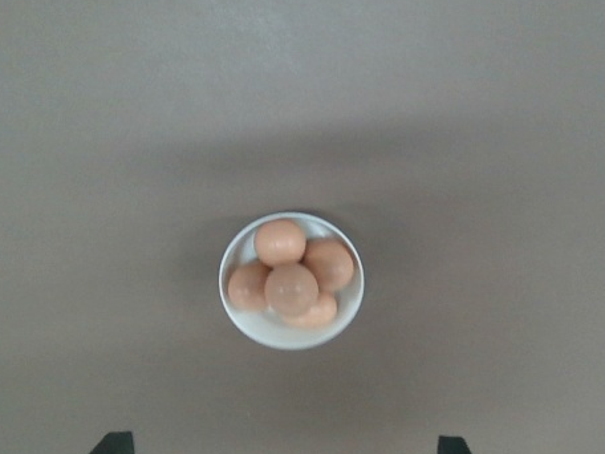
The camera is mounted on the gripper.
<question>Would the bowl seen at (263, 325) overhang the gripper less than the brown egg seen at (281, 239) does? Return JSON.</question>
<answer>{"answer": "no"}</answer>
<question>Held up at the same distance, which would hide a larger area of the wall behind it, the brown egg seen at (281, 239) or the bowl seen at (263, 325)? Return JSON.</question>
<answer>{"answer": "the bowl"}</answer>
